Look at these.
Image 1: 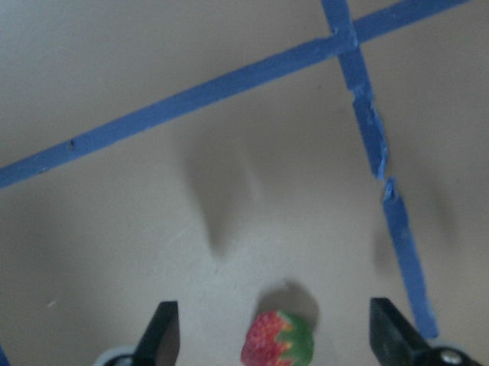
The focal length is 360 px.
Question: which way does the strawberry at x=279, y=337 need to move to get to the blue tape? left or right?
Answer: right

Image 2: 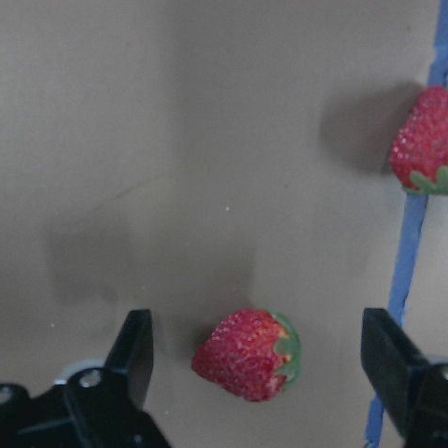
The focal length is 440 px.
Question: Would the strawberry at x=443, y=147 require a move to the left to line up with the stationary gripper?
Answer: yes

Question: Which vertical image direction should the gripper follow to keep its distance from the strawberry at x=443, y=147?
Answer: down

